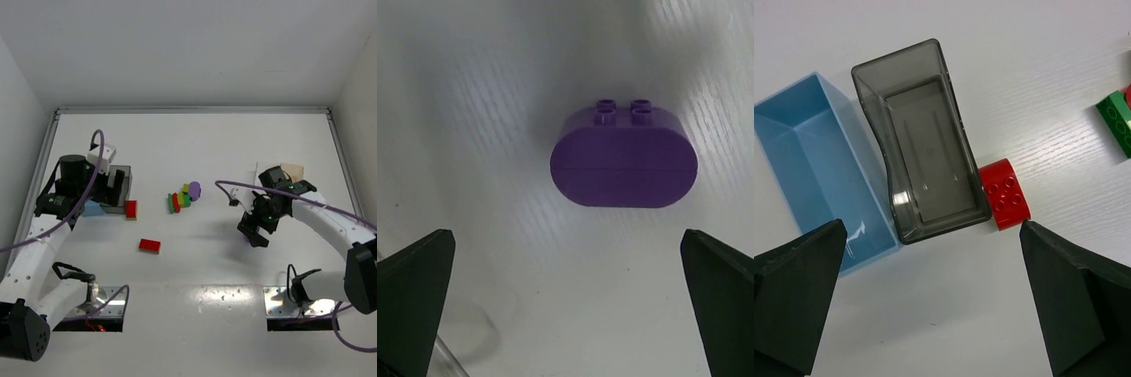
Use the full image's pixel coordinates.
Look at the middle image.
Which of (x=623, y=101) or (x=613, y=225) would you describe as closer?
(x=623, y=101)

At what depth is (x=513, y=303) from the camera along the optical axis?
25.1 cm

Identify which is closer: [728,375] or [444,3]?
[728,375]

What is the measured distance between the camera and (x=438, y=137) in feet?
0.670

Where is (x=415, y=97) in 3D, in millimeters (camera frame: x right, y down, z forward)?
(-74, -45, 196)

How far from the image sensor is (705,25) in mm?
165

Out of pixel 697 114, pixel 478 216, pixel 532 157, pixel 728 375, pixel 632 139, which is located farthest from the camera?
pixel 478 216

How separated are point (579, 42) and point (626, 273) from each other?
130mm

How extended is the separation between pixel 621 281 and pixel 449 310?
11.5 centimetres

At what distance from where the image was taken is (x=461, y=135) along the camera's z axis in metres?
0.202

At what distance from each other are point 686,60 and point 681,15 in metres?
0.019

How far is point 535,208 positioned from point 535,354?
0.114 meters

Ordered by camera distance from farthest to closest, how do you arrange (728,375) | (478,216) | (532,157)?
(478,216)
(532,157)
(728,375)

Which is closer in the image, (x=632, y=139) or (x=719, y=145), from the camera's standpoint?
(x=632, y=139)

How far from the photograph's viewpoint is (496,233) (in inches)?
8.96

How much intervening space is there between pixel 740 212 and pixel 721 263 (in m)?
0.106

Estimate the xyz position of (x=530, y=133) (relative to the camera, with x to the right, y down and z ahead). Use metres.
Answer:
(-0.017, -0.028, 0.197)

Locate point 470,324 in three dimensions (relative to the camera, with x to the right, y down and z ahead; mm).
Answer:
(-62, 90, 264)

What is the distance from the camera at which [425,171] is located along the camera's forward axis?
214 millimetres

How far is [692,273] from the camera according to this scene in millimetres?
137

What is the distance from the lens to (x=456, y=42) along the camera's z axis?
18.1cm

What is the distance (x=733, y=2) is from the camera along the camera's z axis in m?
0.160

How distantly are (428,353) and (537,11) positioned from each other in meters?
0.140
